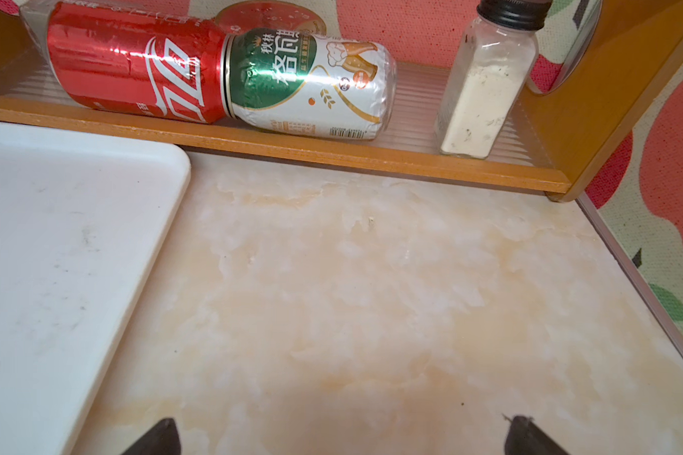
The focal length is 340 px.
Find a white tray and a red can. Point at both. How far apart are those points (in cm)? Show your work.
White tray: pixel (15, 222), depth ≈ 20.1 cm
Red can: pixel (138, 62), depth ≈ 22.7 cm
Offset in the image plane ≈ 11.9 cm
Depth offset = 22.7 - 20.1 = 2.6 cm
Straight-line distance = √(offset in the image plane² + depth offset²) = √(11.9² + 2.6²) = 12.2 cm
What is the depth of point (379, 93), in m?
0.241
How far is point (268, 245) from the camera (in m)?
0.221
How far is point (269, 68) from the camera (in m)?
0.231
